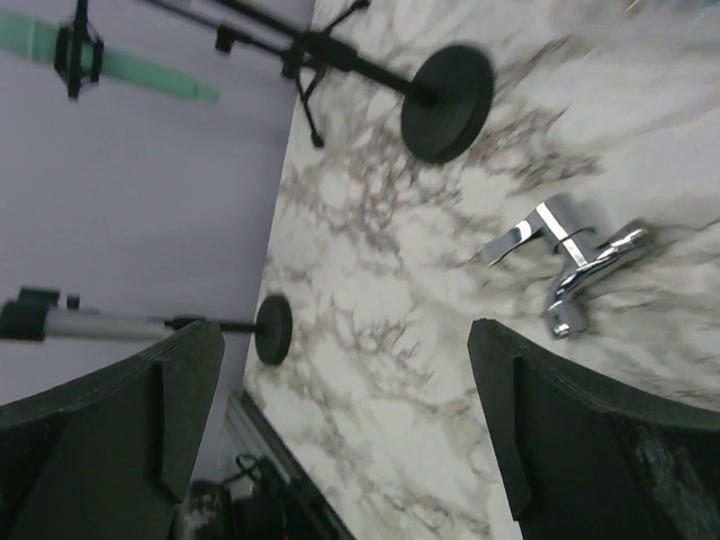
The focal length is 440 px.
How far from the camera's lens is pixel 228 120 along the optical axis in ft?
2.368

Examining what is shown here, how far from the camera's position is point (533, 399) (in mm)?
95

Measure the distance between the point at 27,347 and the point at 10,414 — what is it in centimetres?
71.0

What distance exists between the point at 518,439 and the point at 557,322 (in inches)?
7.38

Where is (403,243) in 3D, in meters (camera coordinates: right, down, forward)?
(0.040, -0.029, 0.440)

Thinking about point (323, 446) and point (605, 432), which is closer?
point (605, 432)

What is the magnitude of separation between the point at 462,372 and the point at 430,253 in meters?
0.112

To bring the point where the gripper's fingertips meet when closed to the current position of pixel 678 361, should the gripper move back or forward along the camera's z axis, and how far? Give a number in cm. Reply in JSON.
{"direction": "forward", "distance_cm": 8.2}

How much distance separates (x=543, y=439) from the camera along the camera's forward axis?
0.295 ft

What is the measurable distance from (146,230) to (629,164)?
0.654 meters

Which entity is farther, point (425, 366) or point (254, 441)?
point (254, 441)

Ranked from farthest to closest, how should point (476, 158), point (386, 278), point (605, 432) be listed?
point (386, 278), point (476, 158), point (605, 432)

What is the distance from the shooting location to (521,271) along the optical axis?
321mm

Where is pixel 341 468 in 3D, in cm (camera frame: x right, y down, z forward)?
(-2.4, 21.5, 48.3)

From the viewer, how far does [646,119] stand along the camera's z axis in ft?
0.852

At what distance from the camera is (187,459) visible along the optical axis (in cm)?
11.8

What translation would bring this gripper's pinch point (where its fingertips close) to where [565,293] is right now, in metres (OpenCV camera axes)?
(0.132, -0.007, 0.124)

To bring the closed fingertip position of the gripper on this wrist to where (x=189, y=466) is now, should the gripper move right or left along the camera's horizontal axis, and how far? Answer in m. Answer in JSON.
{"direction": "left", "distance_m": 0.042}

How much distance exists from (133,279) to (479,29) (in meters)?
0.598

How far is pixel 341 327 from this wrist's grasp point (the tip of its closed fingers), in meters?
0.373

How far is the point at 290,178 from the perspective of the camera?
704mm

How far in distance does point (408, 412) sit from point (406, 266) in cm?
13.7

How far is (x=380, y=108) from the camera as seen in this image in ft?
1.661

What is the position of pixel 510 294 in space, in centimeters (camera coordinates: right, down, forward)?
(10.9, 1.6, 32.6)

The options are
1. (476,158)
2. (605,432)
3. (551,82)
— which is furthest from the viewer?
(476,158)

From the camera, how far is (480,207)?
36.1 centimetres

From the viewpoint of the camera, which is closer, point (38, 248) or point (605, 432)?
point (605, 432)
